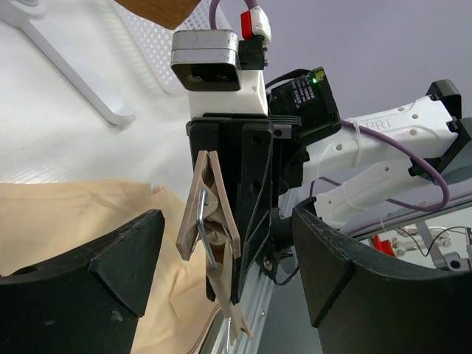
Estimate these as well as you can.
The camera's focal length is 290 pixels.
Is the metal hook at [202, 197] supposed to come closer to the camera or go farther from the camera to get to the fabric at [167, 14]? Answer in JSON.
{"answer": "farther"}
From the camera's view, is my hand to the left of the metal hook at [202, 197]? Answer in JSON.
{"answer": false}
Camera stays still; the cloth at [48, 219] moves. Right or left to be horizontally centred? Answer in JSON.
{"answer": "right"}
